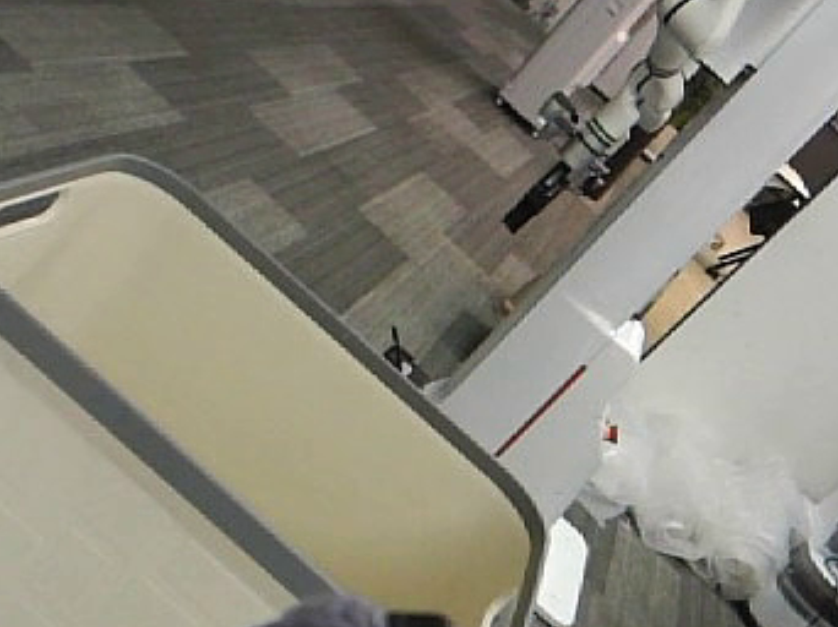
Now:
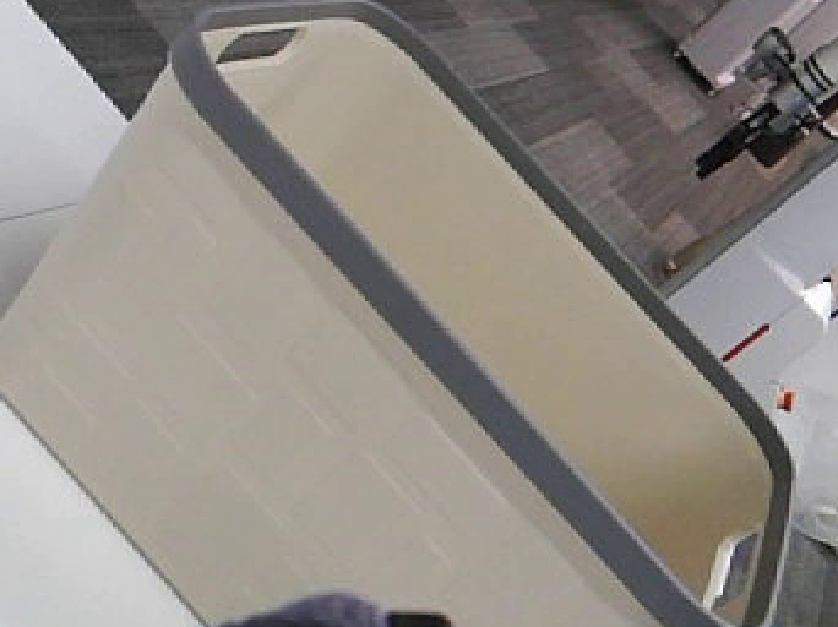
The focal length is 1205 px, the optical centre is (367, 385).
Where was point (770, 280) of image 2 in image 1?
[582, 324]
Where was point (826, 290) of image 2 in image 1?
[636, 326]
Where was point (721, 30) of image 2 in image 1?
[537, 75]
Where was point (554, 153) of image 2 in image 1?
[388, 209]
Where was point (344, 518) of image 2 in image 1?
out of view
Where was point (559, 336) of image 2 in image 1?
[335, 435]
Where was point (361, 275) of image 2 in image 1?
[118, 425]
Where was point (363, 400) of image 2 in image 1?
[134, 533]
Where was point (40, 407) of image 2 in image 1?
out of view
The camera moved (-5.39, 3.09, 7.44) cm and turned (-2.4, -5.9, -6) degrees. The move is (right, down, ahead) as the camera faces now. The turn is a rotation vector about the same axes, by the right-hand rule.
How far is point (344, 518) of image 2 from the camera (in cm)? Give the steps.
In image 1: out of view, so can't triangulate
Estimated depth ~ 53.0 cm
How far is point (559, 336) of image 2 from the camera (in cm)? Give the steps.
In image 1: (335, 435)
Lens distortion: small
Corrected for the turn = (335, 435) rotated by (2.4, 5.9, 6) degrees = (457, 387)
Shift in x = 457 - 559 = -102 px
Pixels from centre = 457 - 367 = 90 px
Depth = (focal length * move right - pixels from centre * move ahead) / shift = (1205 * (-5.39) - 90 * 7.44) / (-102) = (-6494.95 - 669.6) / (-102) = -7164.55 / (-102) = 70.2 cm
